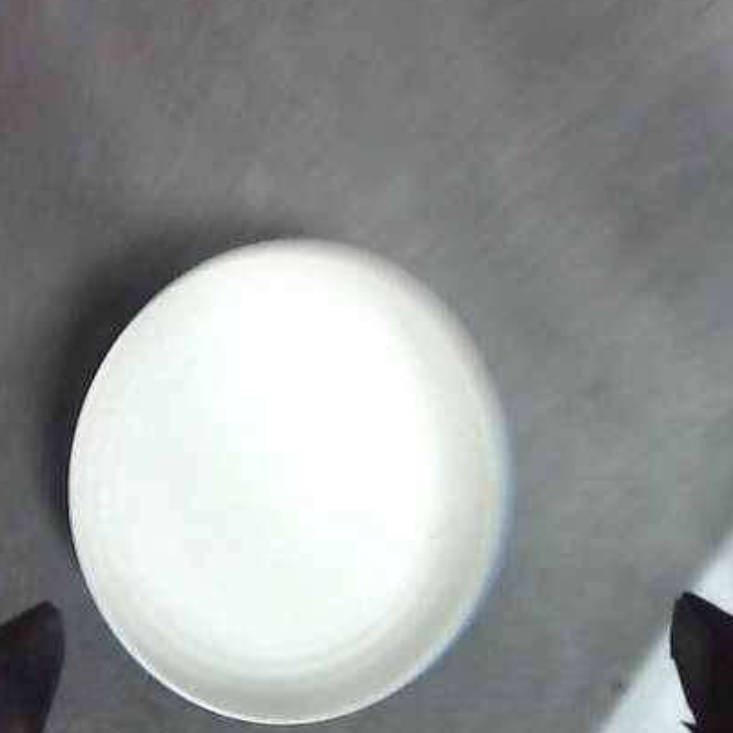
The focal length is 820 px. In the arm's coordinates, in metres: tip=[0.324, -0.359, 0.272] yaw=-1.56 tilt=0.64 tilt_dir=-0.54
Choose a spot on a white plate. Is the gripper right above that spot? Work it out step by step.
White plate: at (291, 478)
Going straight down, the gripper lands at: (167, 588)
Offset right in the image ≈ 0.054 m
Offset up in the image ≈ 0.048 m
Image right, in the arm's axes = (cos(yaw), sin(yaw)) = (cos(-1.56), sin(-1.56)) = (0.011, -1.000)
Image up, in the arm's axes = (-sin(yaw), cos(yaw)) = (1.000, 0.011)
Move = offset right * image right + offset up * image up = 0.054 * (0.011, -1.000) + 0.048 * (1.000, 0.011) = (0.049, -0.053) m
Target = tip + move = (0.324, -0.359) + (0.049, -0.053) = (0.373, -0.412) m
Distance to move = sqrt(0.049^2 + (-0.053)^2) = 0.072 m
Lined up (within 0.02 m)? 0.072 >= 0.02, so no
